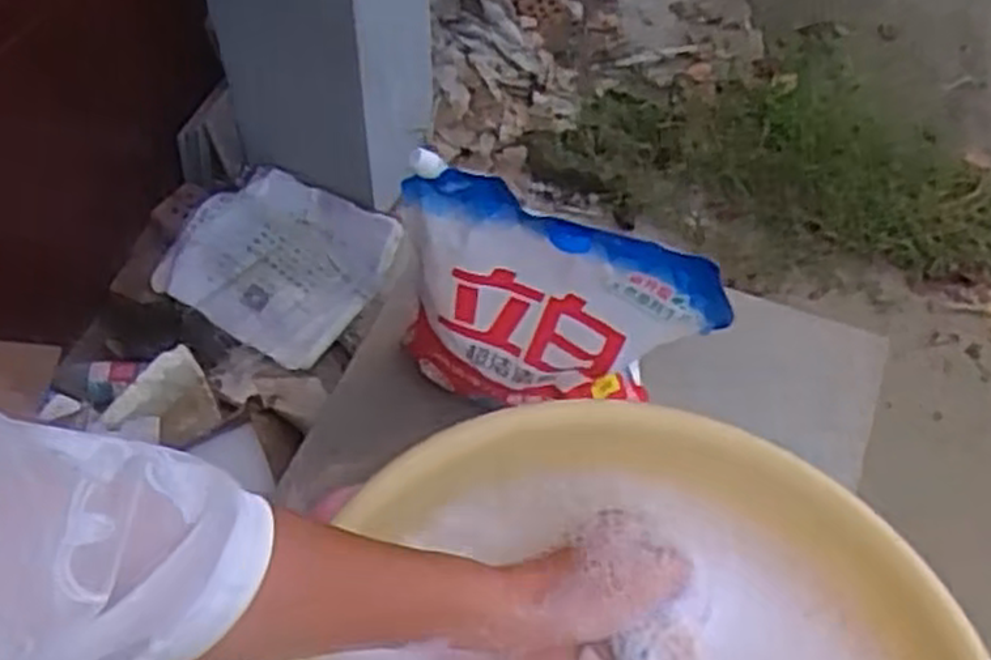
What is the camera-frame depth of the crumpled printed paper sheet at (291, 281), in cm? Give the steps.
Opposite edges: (198, 207), (363, 309)
Real size across the line of sight ≈ 35.9 cm
Size in pixels = √((363 - 198)² + (309 - 207)²) = 194 px
Focal length ≈ 970 px
Depth = focal length × real size / size in pixels = 970 × 35.9 / 194 = 179.5 cm
